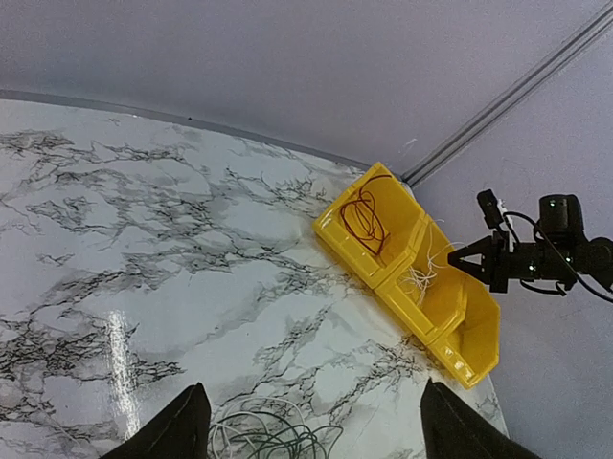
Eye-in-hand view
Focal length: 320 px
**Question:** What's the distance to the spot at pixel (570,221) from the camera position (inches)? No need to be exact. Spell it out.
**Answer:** fourteen inches

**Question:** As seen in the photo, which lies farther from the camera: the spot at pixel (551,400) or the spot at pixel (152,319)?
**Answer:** the spot at pixel (551,400)

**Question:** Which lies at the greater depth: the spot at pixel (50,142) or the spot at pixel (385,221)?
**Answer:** the spot at pixel (385,221)

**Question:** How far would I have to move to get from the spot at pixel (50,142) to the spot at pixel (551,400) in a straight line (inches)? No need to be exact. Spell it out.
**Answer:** thirty-six inches

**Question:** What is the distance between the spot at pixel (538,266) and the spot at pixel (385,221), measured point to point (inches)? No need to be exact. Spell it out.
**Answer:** eleven inches

